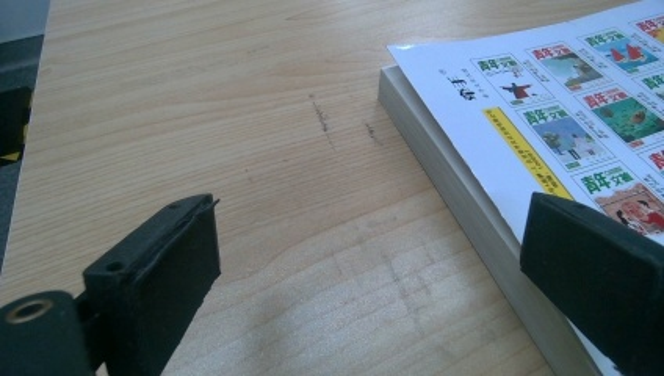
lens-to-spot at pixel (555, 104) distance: 148 millimeters
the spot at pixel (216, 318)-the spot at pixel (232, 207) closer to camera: the spot at pixel (216, 318)
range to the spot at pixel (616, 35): 177 millimeters
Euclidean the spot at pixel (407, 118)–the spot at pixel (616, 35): 125 millimeters
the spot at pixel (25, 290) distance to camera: 133 millimeters
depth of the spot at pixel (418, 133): 152 millimeters
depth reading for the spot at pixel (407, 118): 157 millimeters
